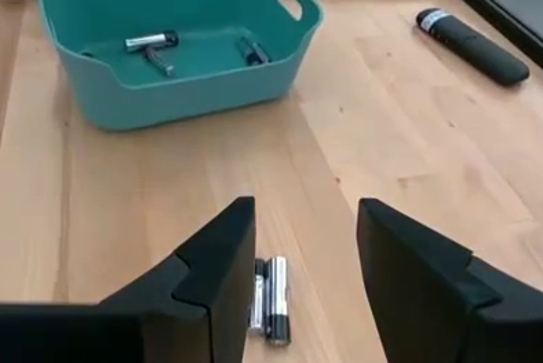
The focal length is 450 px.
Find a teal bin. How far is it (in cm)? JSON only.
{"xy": [113, 0], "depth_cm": 40.6}
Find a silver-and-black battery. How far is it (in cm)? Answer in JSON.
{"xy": [279, 265], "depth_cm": 26.8}
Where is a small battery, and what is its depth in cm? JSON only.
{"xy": [164, 40], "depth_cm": 42.4}
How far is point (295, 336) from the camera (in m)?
0.251
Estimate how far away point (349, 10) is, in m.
0.541
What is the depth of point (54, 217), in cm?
28.4
